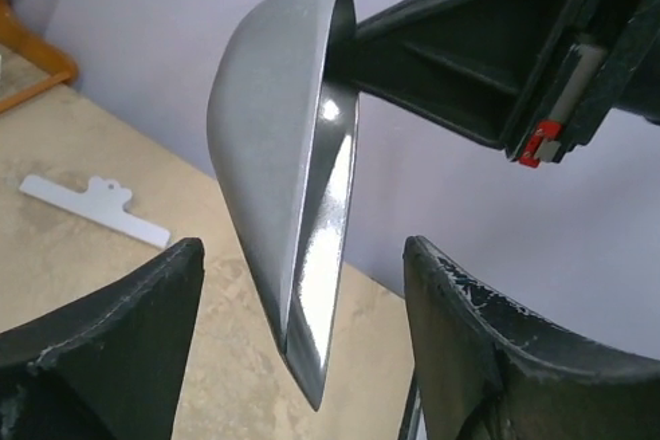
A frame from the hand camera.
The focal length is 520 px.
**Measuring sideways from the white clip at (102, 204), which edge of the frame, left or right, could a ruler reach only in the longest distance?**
right

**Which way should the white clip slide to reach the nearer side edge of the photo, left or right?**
left

